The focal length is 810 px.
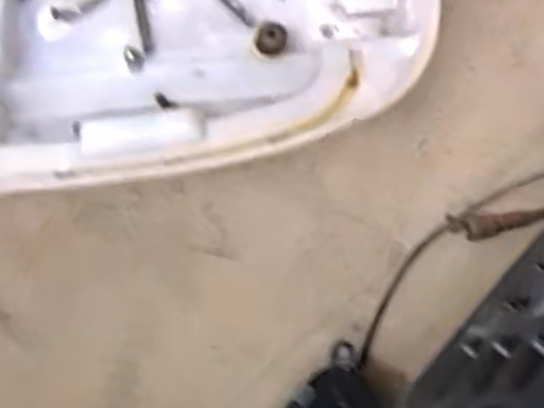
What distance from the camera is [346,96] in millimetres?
485

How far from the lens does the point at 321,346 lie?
46.5 cm

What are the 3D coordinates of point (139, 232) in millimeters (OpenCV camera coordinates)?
(-80, 17, 490)

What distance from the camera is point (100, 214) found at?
498mm

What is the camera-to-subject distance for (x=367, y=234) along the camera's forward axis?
19.19 inches

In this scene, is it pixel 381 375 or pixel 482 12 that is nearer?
pixel 381 375

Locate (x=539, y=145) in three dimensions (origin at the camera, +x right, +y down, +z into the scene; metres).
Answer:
(0.168, -0.037, 0.508)

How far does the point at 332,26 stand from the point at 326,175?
0.100 meters

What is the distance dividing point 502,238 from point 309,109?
139mm

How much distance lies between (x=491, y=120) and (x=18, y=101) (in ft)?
0.976

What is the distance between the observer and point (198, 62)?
52.0cm

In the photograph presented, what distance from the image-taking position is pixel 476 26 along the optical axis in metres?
0.551

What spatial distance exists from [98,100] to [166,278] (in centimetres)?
12.5

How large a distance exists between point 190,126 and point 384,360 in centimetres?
17.5

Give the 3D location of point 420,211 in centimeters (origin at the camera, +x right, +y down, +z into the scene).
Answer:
(9.0, 0.5, 49.1)

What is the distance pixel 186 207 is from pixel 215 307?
0.066 meters

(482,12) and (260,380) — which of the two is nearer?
(260,380)

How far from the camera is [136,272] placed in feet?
1.573

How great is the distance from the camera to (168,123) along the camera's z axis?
0.479 metres

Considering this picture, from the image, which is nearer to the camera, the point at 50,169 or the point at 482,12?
the point at 50,169

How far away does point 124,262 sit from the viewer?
0.483 m
